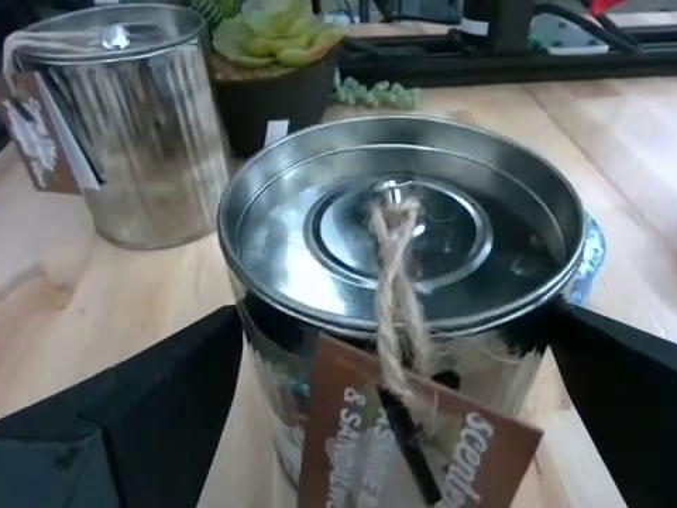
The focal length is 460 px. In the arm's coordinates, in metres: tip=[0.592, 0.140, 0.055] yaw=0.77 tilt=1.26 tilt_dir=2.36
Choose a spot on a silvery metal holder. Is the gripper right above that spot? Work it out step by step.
Silvery metal holder: pixel (459, 271)
Going straight down, the gripper lands at: (409, 330)
Offset right in the picture ≈ 0.010 m
Offset up in the picture ≈ -0.003 m
Picture right, in the arm's axes = (cos(yaw), sin(yaw)) = (cos(0.77), sin(0.77)) = (0.718, 0.696)
Picture up, in the arm's axes = (-sin(yaw), cos(yaw)) = (-0.696, 0.718)
Move = offset right · picture right + offset up · picture up = 0.010 · (0.718, 0.696) + (-0.003) · (-0.696, 0.718) = (0.009, 0.005) m
Goal = tip + move = (0.592, 0.140) + (0.009, 0.005) = (0.601, 0.145) m
Distance to move = √(0.009² + 0.005²) = 0.010 m
Lined up (within 0.02 m)? 0.010 < 0.02, so yes
